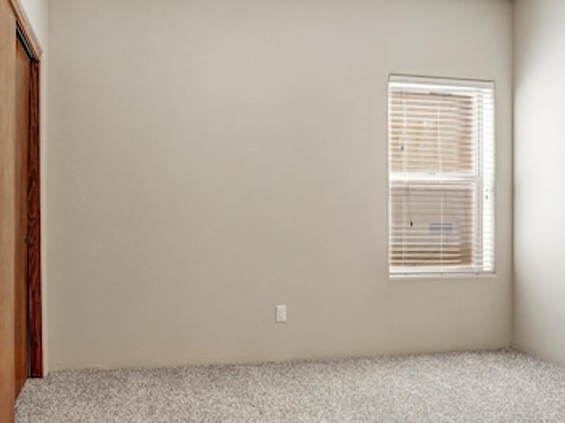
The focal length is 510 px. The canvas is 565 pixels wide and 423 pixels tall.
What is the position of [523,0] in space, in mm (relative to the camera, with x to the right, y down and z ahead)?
(1750, -1568, 4224)

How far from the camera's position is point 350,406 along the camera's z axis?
2843mm

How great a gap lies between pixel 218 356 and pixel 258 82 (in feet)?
6.30

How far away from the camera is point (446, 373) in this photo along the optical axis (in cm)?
354

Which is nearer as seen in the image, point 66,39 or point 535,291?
point 66,39

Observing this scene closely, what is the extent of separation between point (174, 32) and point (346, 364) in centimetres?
255

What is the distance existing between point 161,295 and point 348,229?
142 cm

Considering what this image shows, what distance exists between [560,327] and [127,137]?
10.6ft

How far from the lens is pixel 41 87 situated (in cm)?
300

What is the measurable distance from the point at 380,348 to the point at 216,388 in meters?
1.41

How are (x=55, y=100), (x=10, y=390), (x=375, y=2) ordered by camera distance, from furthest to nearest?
(x=375, y=2)
(x=55, y=100)
(x=10, y=390)

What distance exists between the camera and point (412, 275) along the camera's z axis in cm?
401

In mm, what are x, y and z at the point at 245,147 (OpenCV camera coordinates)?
(-271, -448, 3575)

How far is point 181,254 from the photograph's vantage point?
11.2 ft

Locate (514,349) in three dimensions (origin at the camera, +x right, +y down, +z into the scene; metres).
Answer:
(1.72, 1.06, 4.24)

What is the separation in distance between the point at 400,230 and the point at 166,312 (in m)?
1.85

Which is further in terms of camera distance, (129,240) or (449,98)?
(449,98)

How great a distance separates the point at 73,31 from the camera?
3.20m

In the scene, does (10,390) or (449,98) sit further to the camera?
(449,98)

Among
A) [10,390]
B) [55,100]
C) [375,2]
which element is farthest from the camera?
[375,2]

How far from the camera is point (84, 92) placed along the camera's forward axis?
3.21 meters

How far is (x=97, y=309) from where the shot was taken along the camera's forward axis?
3210 millimetres

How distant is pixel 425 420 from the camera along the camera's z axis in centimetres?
271
